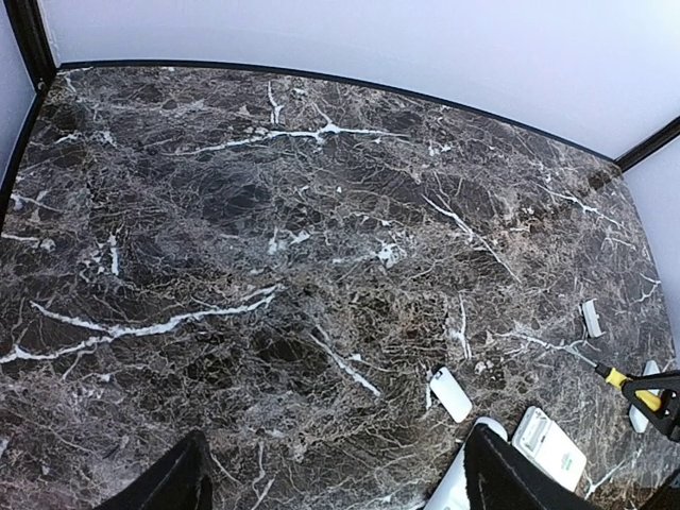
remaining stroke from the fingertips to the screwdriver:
7.0 inches.
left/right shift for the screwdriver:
12.6 inches to the right.
